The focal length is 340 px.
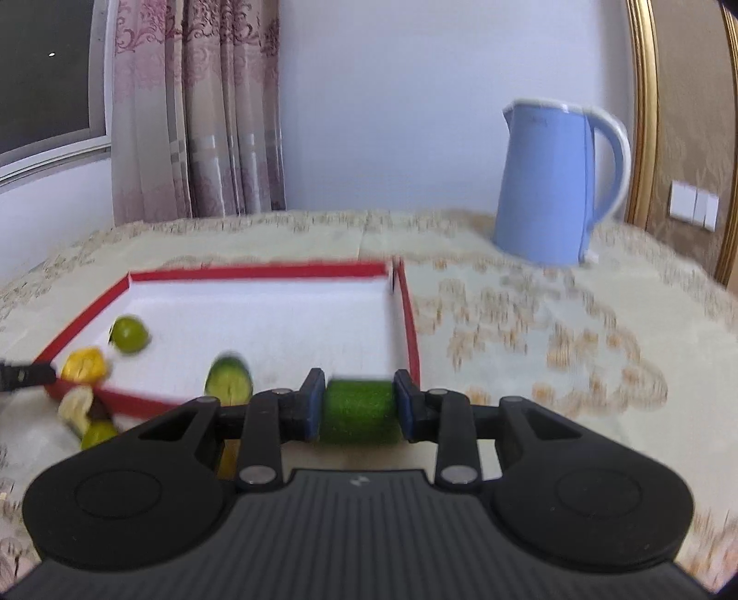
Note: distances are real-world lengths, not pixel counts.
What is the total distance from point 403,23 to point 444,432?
48.46 inches

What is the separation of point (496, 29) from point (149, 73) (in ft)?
3.329

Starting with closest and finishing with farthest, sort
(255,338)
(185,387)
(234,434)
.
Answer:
(234,434) → (185,387) → (255,338)

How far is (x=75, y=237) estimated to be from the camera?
2.545ft

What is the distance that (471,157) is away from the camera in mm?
982

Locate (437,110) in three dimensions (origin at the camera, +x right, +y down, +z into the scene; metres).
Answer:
(0.253, -0.578, 0.967)

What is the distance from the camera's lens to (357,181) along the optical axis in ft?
3.966

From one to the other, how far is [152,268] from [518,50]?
1075 millimetres

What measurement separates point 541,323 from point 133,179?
102.3cm

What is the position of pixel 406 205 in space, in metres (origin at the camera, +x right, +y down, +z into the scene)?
(0.167, -0.299, 1.158)

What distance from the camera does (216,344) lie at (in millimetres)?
277

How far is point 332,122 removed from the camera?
1157 millimetres

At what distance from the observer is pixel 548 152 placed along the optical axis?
1.244ft

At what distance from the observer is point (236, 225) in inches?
23.42

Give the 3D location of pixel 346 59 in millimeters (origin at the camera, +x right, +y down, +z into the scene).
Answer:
(-42, -832, 1027)

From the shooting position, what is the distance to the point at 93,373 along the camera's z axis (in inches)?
7.96

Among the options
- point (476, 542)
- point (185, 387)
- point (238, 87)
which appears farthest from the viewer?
point (238, 87)

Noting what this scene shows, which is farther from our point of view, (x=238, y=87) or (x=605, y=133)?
(x=238, y=87)

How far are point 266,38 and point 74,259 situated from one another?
105.3 cm

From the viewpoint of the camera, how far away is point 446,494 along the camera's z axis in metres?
0.052

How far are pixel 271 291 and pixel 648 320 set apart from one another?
16.76 inches

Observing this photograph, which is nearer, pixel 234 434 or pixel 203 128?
pixel 234 434
